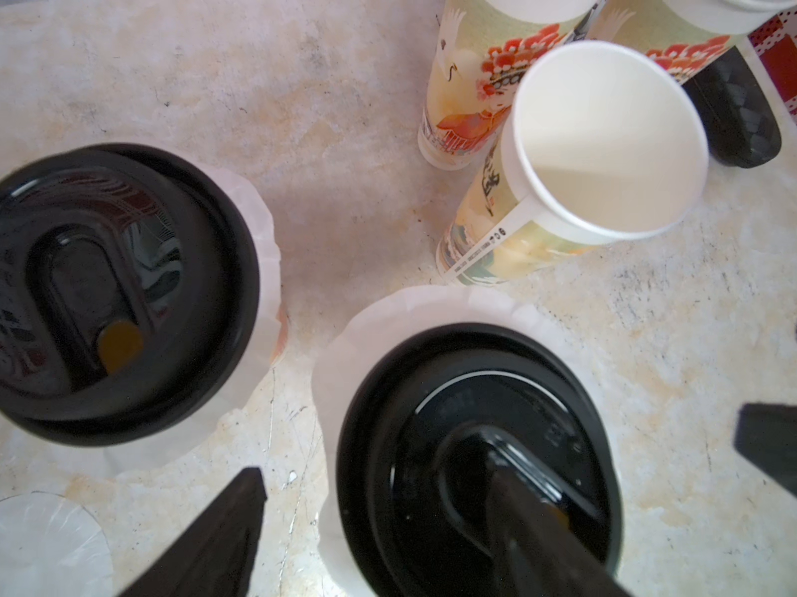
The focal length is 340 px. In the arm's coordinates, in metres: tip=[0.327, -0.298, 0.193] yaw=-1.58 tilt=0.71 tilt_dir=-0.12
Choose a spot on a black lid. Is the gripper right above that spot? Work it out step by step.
Black lid: at (103, 282)
Where the gripper would land: (372, 484)
Gap right in the picture ≈ -0.078 m
Gap up in the picture ≈ 0.052 m
Picture right, in the arm's axes = (cos(yaw), sin(yaw)) = (cos(-1.58), sin(-1.58)) = (-0.009, -1.000)
Picture up, in the arm's axes = (-sin(yaw), cos(yaw)) = (1.000, -0.009)
Move = gap right · picture right + gap up · picture up = -0.078 · (-0.009, -1.000) + 0.052 · (1.000, -0.009) = (0.053, 0.078) m
New position = tip + move = (0.327, -0.298) + (0.053, 0.078) = (0.380, -0.220) m
Distance to move = √(0.053² + 0.078²) = 0.094 m
Lined up (within 0.02 m)? 0.094 ≥ 0.02, so no
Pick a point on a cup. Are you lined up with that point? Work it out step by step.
Cup: at (611, 135)
Where the gripper would land: (372, 484)
Gap right in the picture ≈ 0.131 m
Gap up in the picture ≈ 0.146 m
Picture right, in the arm's axes = (cos(yaw), sin(yaw)) = (cos(-1.58), sin(-1.58)) = (-0.009, -1.000)
Picture up, in the arm's axes = (-sin(yaw), cos(yaw)) = (1.000, -0.009)
Move = gap right · picture right + gap up · picture up = 0.131 · (-0.009, -1.000) + 0.146 · (1.000, -0.009) = (0.145, -0.132) m
New position = tip + move = (0.327, -0.298) + (0.145, -0.132) = (0.472, -0.430) m
Distance to move = √(0.145² + (-0.132)²) = 0.196 m
Lined up (within 0.02 m)? 0.196 ≥ 0.02, so no
